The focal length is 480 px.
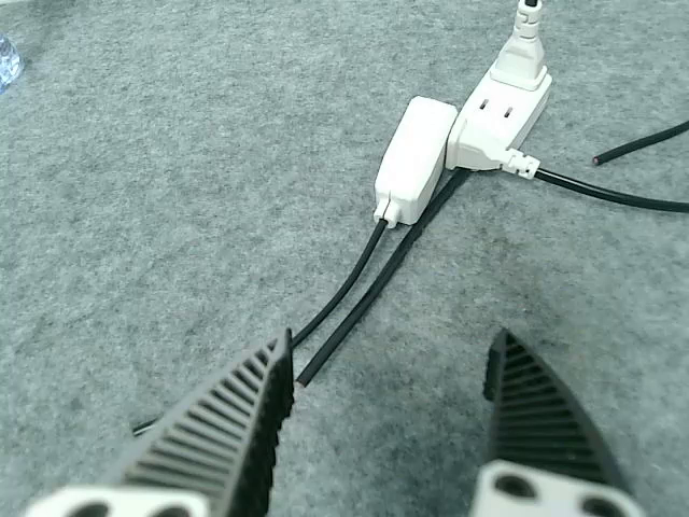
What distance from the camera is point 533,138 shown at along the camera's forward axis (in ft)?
0.79

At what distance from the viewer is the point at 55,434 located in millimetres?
190

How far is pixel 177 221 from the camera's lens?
241mm

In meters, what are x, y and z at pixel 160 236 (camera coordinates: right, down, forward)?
(-0.088, -0.012, 0.237)

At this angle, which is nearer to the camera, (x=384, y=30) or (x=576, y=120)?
(x=576, y=120)

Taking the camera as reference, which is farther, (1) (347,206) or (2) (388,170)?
(1) (347,206)

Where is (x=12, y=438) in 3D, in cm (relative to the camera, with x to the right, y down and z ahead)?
(-13.0, 7.0, 19.1)

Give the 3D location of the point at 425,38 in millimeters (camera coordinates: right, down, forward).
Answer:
(51, -135, 295)

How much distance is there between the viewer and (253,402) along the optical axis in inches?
3.77

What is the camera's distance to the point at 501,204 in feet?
0.73

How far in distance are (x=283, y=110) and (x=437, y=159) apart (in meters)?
0.11

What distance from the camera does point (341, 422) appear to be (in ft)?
0.58

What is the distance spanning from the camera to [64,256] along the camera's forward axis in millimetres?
239

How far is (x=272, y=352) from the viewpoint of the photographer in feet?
0.36

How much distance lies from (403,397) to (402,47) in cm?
21.3

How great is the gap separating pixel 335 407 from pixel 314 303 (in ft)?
0.15

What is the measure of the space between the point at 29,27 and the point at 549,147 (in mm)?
381

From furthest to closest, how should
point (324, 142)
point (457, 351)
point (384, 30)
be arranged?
point (384, 30) > point (324, 142) > point (457, 351)

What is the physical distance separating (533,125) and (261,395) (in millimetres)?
208

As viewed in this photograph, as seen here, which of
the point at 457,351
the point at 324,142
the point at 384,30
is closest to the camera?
the point at 457,351

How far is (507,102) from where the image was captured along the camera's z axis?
22.6cm

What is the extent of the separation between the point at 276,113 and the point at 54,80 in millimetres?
163

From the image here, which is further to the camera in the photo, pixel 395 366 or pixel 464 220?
pixel 464 220
